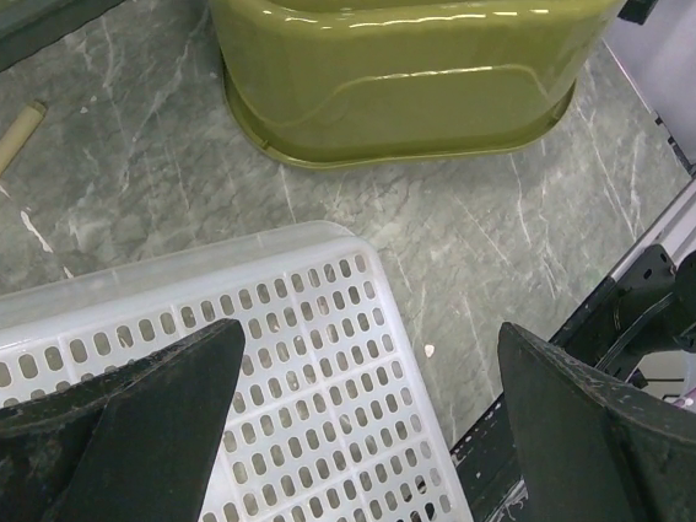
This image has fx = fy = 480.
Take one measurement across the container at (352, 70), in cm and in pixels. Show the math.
Physical size: about 22.6 cm
Edges: (226, 73), (577, 73)
Size in pixels = 577 - 226 = 351 px
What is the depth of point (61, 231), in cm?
30.5
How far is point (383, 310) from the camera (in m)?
0.274
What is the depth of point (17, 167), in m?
0.302
